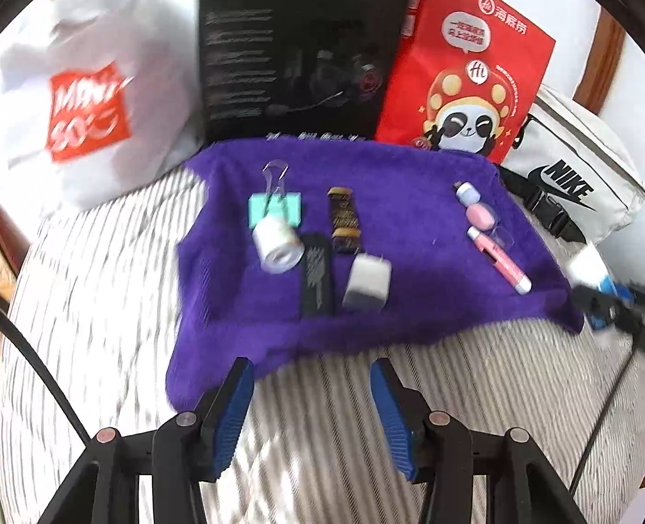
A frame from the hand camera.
### Compute the depth of the pink tube seen at <499, 260> in camera coordinates. No need to be exact. Spell it out.
Ten inches.

### What's the camera's distance to the black comb seen at <317, 276>? No need to be exact. Spell it out.
Eight inches.

### What is the distance between the camera and the white tape roll seen at <278, 243>? No need to be exact. Spell it out.
Seven inches.

### What is the direct line distance between the white tape roll seen at <278, 243> and the red panda bag seen at <469, 73>? No need to be exact. Spell it out.
Twelve inches.

### In the actual world, the black comb seen at <317, 276> is how far from the purple towel seen at <408, 294>? No need to be exact. Spell it out.
Three inches.

